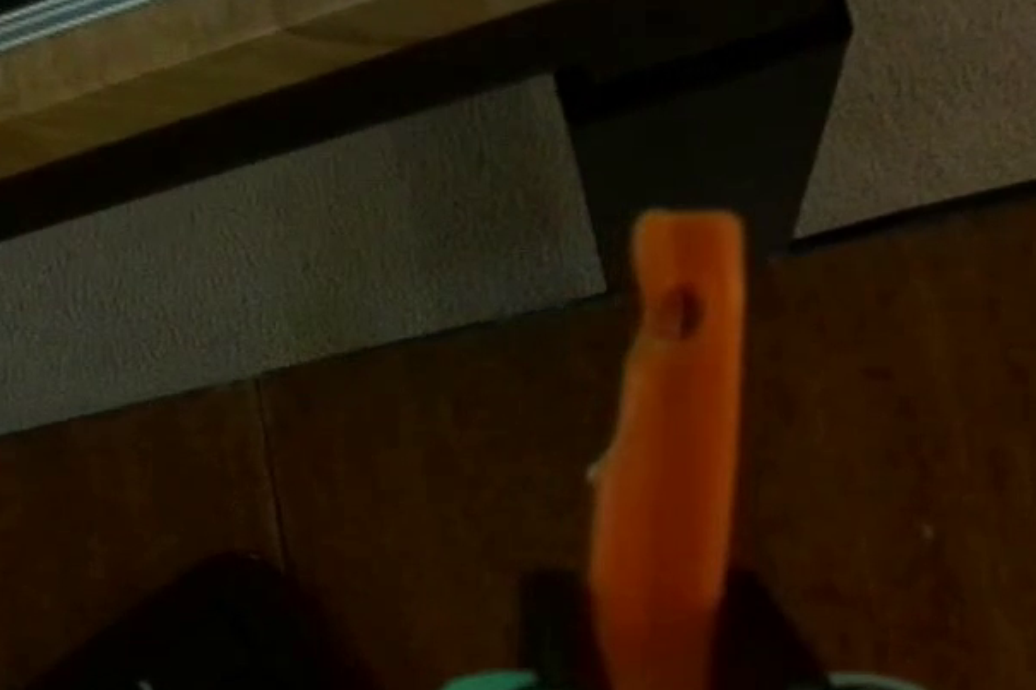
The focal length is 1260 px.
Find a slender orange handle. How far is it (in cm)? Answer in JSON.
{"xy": [661, 536], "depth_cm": 15.4}
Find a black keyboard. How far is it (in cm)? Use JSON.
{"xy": [204, 673], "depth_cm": 29.9}
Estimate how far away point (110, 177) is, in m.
0.378
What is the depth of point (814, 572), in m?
0.286
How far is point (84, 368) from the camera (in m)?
1.156
